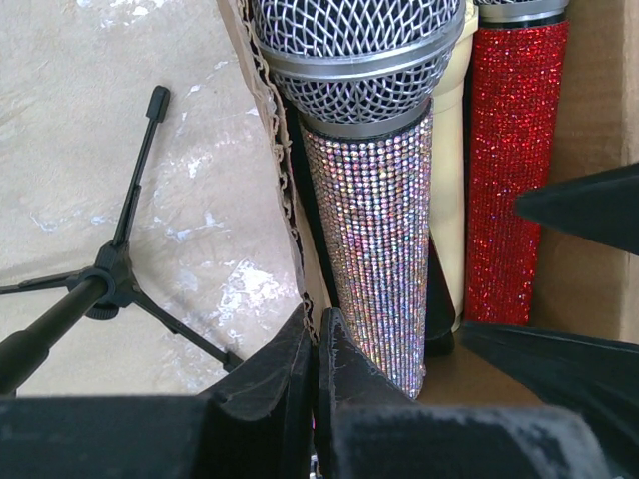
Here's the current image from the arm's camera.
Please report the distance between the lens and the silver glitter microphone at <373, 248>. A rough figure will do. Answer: Roughly 14 cm.
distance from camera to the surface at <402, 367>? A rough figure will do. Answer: Roughly 19 cm.
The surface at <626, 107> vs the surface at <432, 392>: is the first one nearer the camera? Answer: Yes.
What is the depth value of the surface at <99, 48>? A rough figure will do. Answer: Roughly 27 cm.
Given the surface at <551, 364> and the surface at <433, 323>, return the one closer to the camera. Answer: The surface at <551, 364>.
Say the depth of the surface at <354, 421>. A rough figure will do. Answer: Roughly 3 cm.
